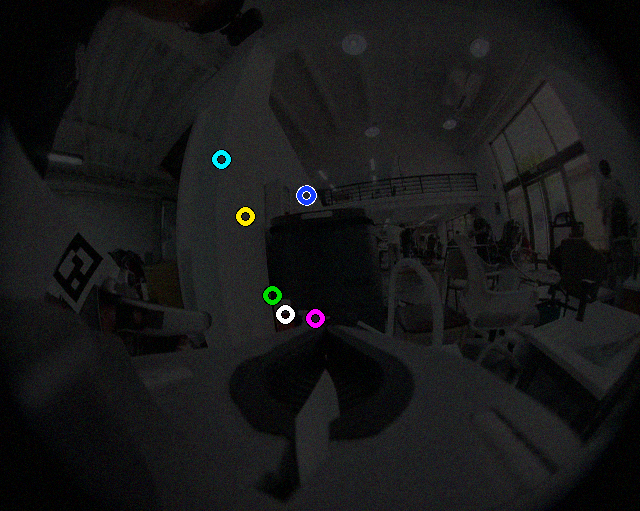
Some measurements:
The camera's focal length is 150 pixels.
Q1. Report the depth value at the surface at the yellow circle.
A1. ~54.4cm

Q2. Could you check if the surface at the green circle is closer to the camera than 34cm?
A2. no

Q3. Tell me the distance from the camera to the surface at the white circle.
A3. ~47.7cm

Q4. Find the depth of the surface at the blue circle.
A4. ~305.8cm

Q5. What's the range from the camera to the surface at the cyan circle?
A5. ~42.4cm

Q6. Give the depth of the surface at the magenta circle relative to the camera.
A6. ~43.3cm

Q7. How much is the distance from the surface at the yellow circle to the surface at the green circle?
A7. ~40.7cm

